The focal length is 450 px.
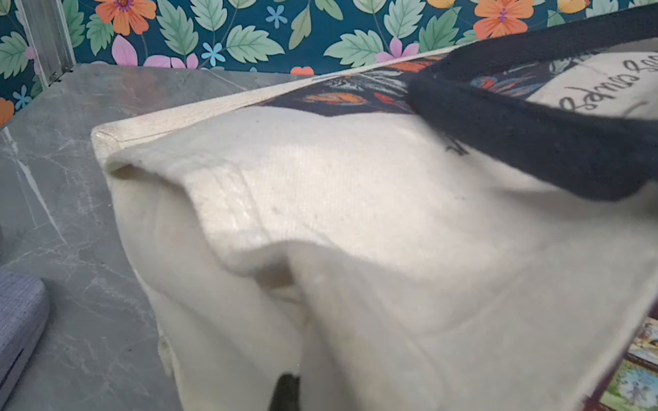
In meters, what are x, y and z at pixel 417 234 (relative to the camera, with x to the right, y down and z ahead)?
(0.021, 0.006, 0.108)

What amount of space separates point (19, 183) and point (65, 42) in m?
0.299

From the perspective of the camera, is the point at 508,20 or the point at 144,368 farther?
the point at 508,20

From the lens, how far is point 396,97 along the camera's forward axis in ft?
0.516

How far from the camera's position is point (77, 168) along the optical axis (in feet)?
1.291

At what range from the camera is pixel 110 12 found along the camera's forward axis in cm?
55.8

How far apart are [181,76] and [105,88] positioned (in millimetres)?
87

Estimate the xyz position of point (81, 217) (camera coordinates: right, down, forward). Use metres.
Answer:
(-0.195, 0.007, 0.348)

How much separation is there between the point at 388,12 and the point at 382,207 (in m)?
0.489

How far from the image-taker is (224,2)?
21.36 inches

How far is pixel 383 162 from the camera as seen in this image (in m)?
0.126

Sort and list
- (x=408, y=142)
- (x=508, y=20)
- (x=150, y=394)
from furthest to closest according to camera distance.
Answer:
(x=508, y=20), (x=150, y=394), (x=408, y=142)

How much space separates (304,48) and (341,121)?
46.9cm

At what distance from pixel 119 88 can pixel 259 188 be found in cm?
47.4

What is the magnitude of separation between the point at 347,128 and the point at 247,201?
4.5 cm

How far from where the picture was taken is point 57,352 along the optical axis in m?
0.264

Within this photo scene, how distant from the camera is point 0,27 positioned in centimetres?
50.0

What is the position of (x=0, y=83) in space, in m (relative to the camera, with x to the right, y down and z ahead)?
(-0.402, -0.142, 0.515)

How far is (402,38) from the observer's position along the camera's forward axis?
1.828ft

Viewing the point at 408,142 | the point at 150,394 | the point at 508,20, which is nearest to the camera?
the point at 408,142

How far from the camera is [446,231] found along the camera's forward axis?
109mm

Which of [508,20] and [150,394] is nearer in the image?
[150,394]

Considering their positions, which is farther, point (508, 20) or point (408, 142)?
point (508, 20)
